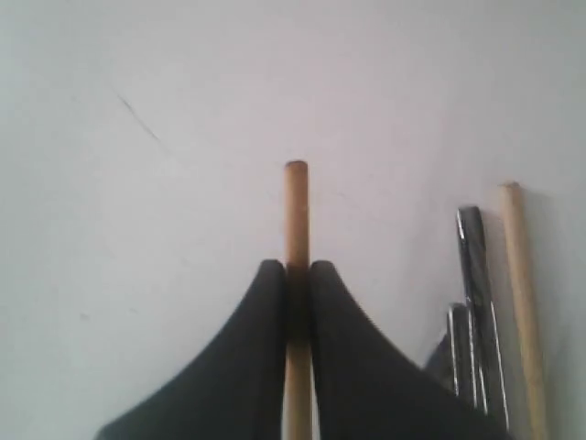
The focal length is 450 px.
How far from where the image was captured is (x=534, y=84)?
19.9cm

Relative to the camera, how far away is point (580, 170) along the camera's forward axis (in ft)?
0.64

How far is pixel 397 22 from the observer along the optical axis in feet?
0.68

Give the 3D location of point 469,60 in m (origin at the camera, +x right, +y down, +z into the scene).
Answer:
(0.079, -0.063, 0.202)

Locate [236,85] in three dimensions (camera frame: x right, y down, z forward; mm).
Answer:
(-26, -56, 216)

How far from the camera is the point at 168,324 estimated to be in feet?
0.71

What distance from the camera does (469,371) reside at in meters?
0.19

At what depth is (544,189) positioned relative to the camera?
196 millimetres

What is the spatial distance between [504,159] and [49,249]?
8.61 inches

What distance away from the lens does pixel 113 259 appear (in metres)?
0.22

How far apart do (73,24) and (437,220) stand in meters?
0.20

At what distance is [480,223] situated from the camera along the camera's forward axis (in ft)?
0.65

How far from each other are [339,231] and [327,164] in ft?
0.10

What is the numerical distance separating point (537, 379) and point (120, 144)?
0.21 metres

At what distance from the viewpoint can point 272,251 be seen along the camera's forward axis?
0.21 metres

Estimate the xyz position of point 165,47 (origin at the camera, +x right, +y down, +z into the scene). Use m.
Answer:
(-0.062, -0.076, 0.221)

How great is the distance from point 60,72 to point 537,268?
242 millimetres

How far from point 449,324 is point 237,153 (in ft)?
0.40
